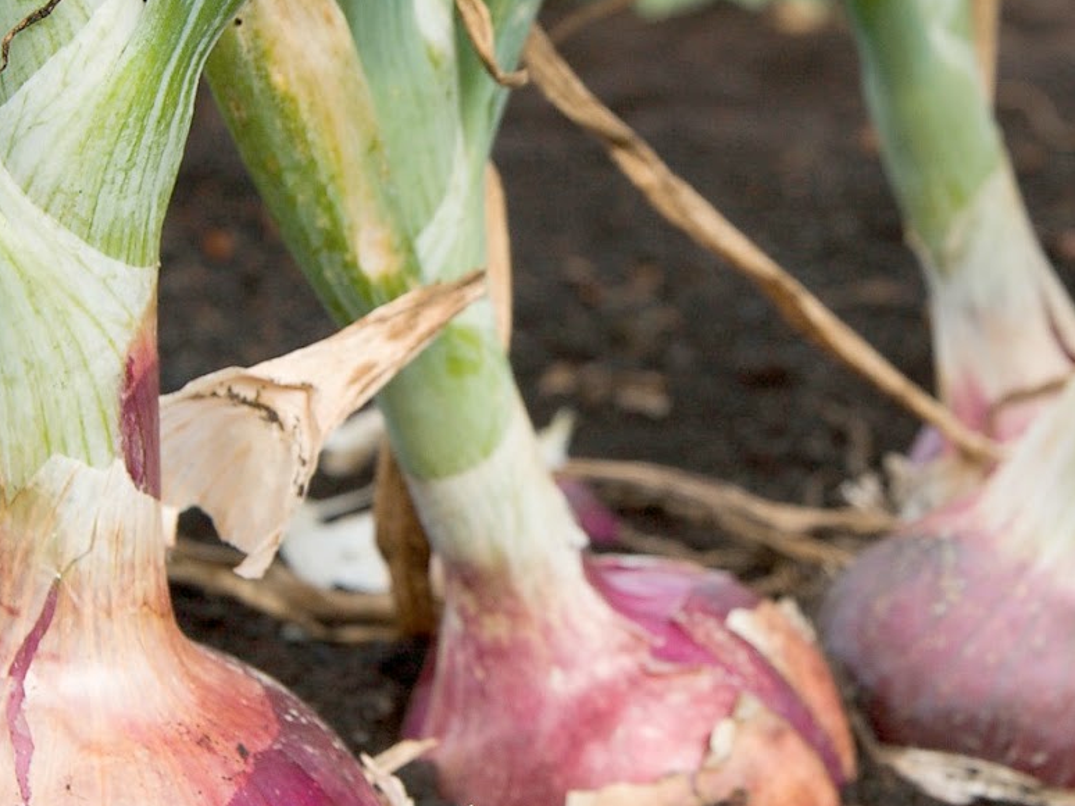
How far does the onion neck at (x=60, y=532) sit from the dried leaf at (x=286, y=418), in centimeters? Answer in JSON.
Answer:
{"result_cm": 3.1}
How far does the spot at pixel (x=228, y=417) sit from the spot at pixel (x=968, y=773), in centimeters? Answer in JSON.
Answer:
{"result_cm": 14.6}
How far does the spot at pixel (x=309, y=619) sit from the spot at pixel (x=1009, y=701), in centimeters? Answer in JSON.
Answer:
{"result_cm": 12.1}
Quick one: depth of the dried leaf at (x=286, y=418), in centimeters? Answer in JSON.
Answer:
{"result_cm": 39.2}
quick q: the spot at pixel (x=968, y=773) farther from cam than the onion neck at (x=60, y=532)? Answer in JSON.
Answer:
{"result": true}
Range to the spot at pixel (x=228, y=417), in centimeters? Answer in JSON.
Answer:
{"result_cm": 40.0}
